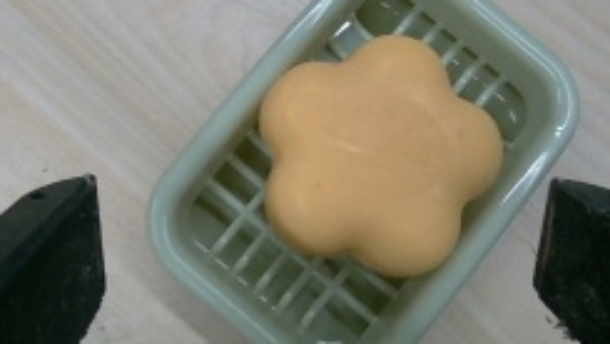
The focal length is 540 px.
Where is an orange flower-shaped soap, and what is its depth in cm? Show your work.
Location: (384, 148)
Edge pixels: (311, 254), (431, 50)
Size in the image = √((431 − 311)² + (254 − 50)²) = 237 px
Physical size ≈ 6.2 cm
Distance = focal length × physical size / size in the image = 540 × 6.2 / 237 = 14.1 cm
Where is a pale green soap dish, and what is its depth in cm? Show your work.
Location: (337, 320)
Edge pixels: (235, 324), (495, 9)
Size in the image = √((495 − 235)² + (324 − 9)²) = 408 px
Physical size ≈ 11.9 cm
Distance = focal length × physical size / size in the image = 540 × 11.9 / 408 = 15.8 cm
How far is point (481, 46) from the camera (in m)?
0.167
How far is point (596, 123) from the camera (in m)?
0.191
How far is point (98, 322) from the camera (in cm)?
17.9
